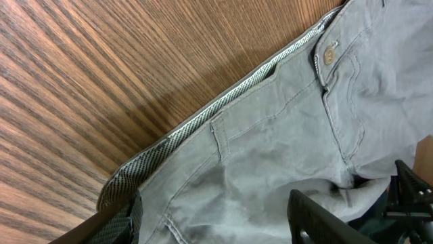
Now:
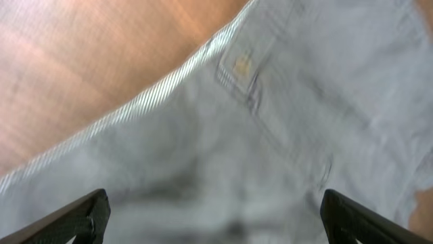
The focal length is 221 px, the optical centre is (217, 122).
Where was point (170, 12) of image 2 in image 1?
out of view
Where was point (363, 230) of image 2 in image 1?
on the gripper
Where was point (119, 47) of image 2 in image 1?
out of view
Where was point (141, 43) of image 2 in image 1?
out of view
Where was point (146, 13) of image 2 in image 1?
out of view
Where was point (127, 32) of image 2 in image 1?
out of view
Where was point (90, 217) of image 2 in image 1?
on the gripper
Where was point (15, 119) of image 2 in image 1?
out of view
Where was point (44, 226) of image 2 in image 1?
on the gripper
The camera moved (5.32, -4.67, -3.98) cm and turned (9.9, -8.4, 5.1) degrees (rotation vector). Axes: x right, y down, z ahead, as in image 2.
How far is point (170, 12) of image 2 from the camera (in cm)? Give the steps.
Same point in image 1: out of view, so can't triangulate
Depth by eye ~ 15.9 cm
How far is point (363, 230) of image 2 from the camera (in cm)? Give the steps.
Same point in image 1: it moves with the camera, so can't triangulate
Depth by eye ~ 6.9 cm
